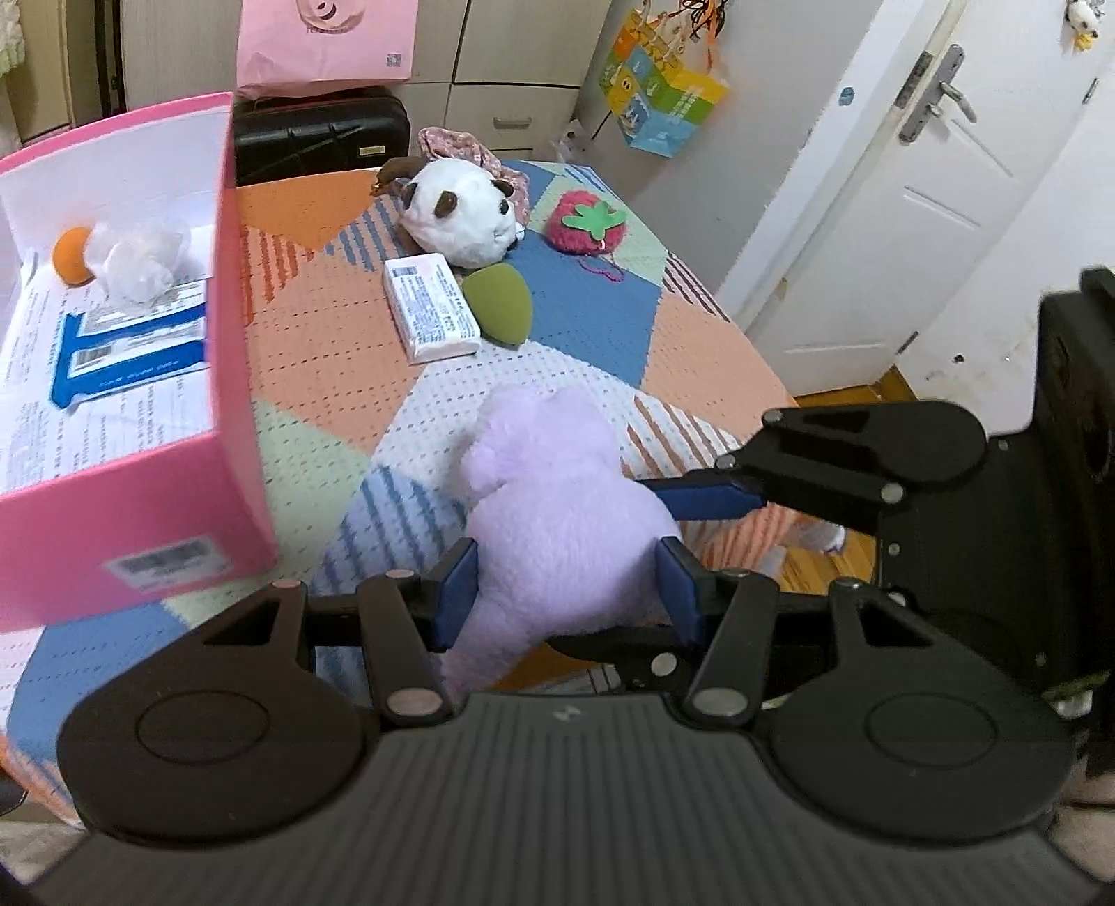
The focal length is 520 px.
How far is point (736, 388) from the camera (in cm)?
36.4
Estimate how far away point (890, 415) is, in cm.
15.7
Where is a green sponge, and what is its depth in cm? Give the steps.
Position in the image: (499, 307)
Edge pixels: (484, 267), (521, 344)
Apparent span = √((521 - 484)² + (344 - 267)²) = 85 px
True span ≈ 5.4 cm
Depth = focal length × true span / apparent span = 520 × 5.4 / 85 = 33.0 cm
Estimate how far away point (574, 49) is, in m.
1.003
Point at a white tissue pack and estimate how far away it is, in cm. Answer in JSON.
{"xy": [433, 307], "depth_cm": 29.3}
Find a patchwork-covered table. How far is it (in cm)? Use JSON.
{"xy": [335, 363], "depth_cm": 27.9}
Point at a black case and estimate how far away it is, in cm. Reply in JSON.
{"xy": [321, 133], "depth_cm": 70.5}
